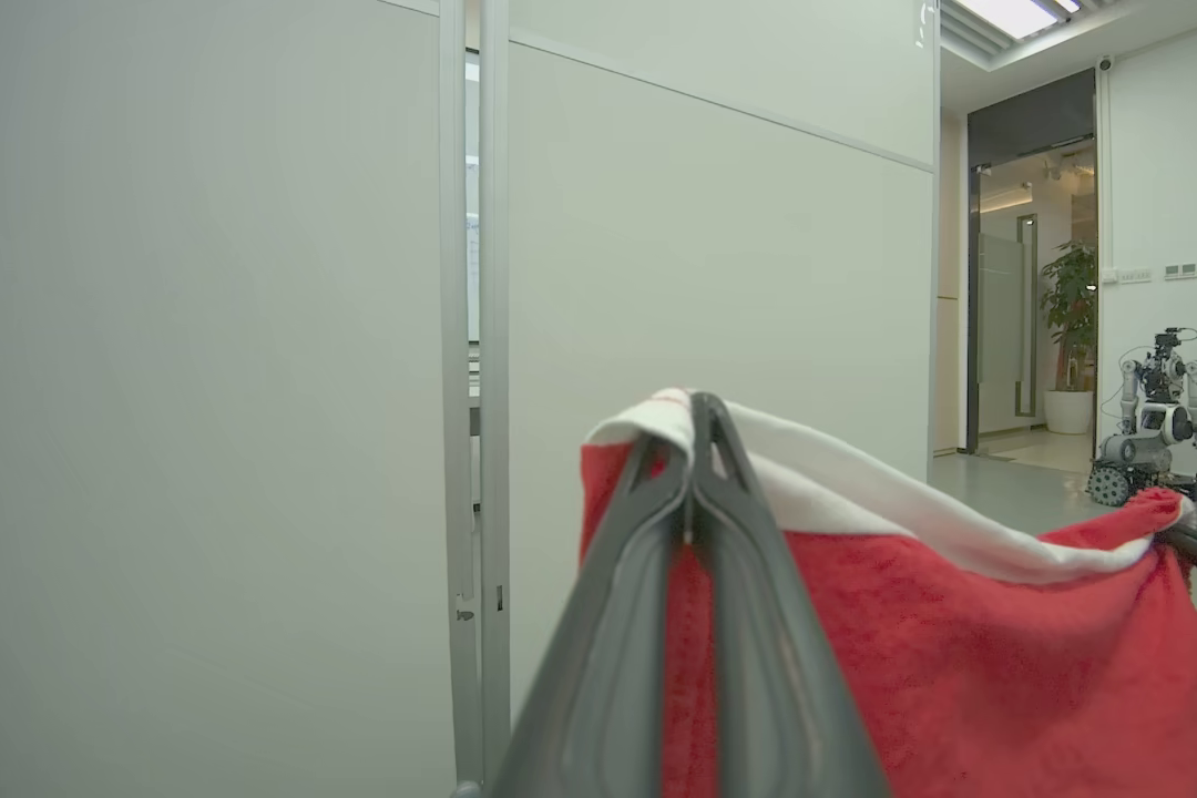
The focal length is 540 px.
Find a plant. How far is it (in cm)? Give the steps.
Location: (1071, 297)
Edge pixels: (1069, 242), (1069, 390)
Size in the image = 390 − 242 = 148 px
Real size ≈ 111.1 cm
Depth = focal length × real size / size in the image = 540 × 111.1 / 148 = 405.4 cm
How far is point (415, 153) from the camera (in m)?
0.67
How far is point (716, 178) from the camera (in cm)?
91.4
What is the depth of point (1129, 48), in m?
3.07
